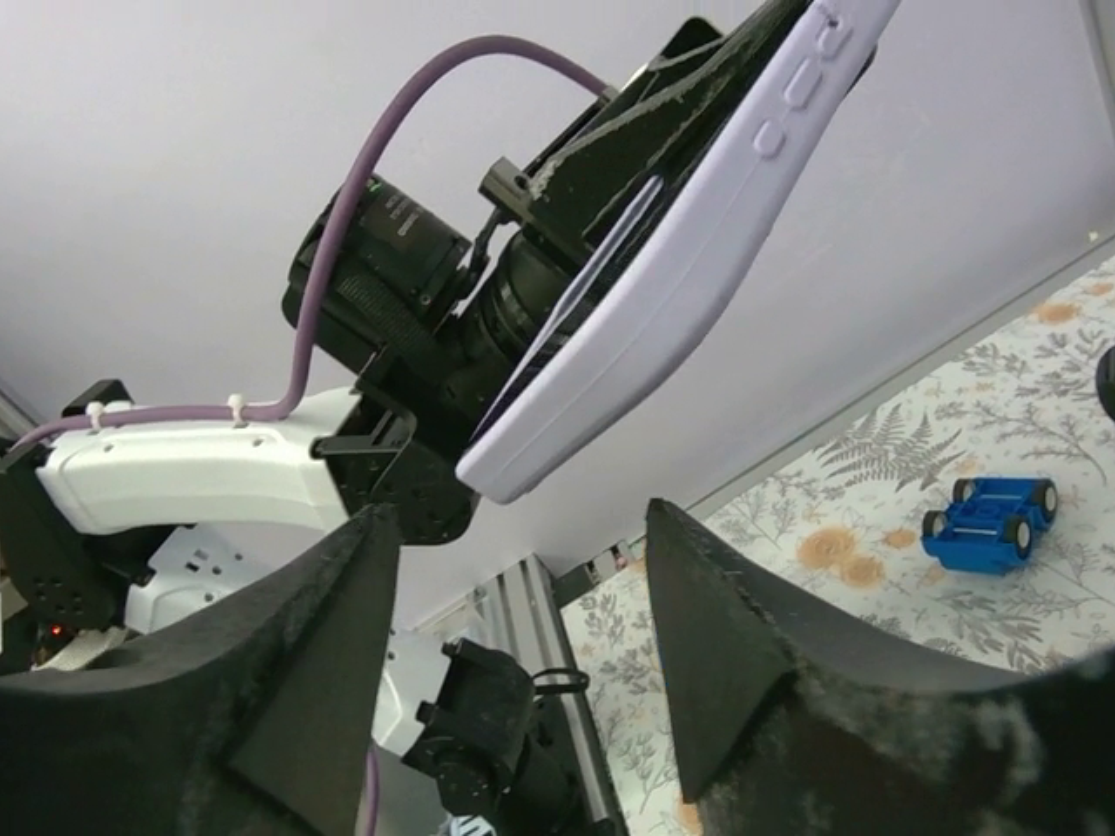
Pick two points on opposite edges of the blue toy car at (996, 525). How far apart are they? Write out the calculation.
Real span ≈ 7.8 cm
Endpoints: (922, 525), (1049, 525)
Span in the image = 1049 − 922 = 127 px
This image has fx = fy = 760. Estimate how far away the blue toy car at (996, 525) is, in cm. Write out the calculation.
Distance from the camera = focal length × real span / span in the image = 760 × 7.8 / 127 = 46.7 cm
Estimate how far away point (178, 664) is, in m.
0.07
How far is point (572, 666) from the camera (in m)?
0.65
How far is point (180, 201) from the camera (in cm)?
64.5
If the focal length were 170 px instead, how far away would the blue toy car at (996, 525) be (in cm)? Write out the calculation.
Distance from the camera = focal length × real span / span in the image = 170 × 7.8 / 127 = 10.4 cm
